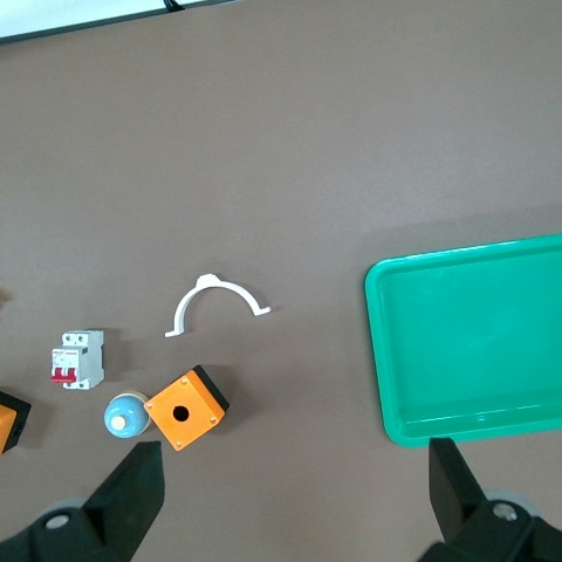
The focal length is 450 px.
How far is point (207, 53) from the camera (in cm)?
62.3
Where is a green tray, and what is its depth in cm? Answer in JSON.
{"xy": [499, 336], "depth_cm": 63.5}
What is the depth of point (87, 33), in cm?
62.7
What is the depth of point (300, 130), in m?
0.626
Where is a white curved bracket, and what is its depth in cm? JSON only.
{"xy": [207, 281], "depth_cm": 62.9}
